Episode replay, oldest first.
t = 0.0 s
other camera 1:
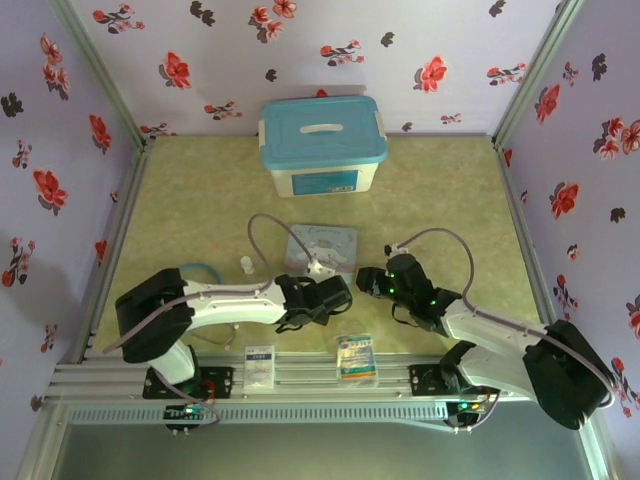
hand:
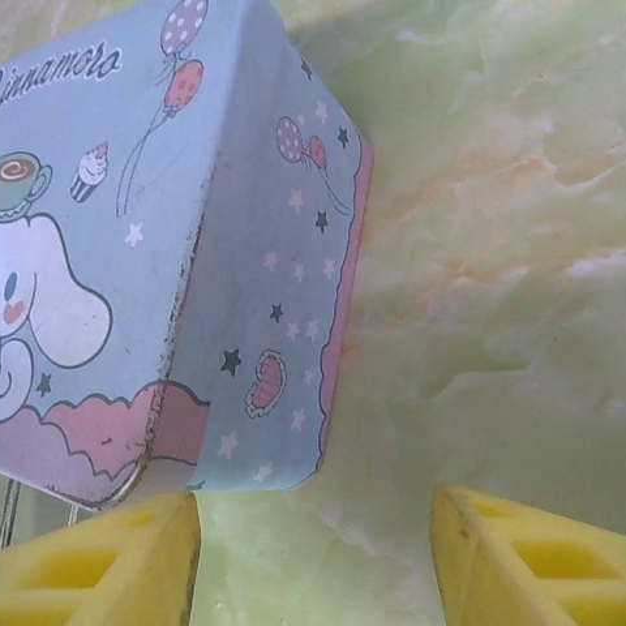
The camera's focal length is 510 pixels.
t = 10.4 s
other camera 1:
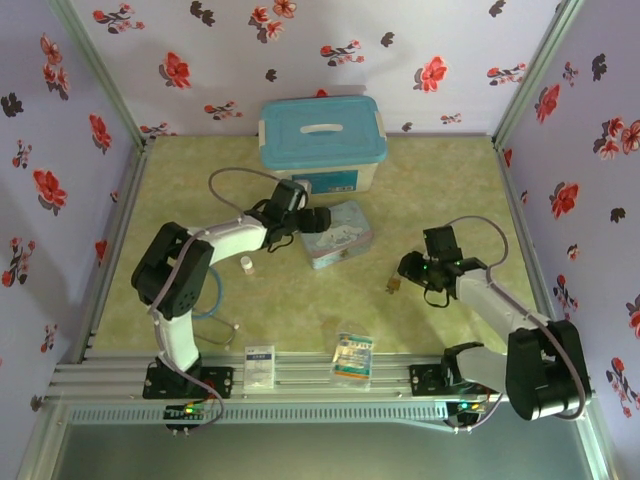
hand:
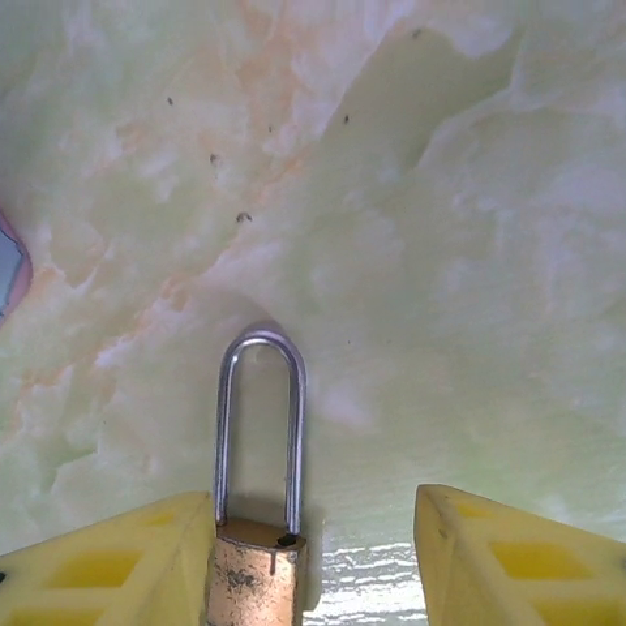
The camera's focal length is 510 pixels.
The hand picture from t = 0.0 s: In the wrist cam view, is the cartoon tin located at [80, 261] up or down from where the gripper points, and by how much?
0.032 meters up.
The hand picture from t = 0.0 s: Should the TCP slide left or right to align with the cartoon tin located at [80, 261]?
Confirmed: left.
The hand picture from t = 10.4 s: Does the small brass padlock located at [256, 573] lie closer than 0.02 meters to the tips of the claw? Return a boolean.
false
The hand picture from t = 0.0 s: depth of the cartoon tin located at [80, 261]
It's 0.123 meters away.
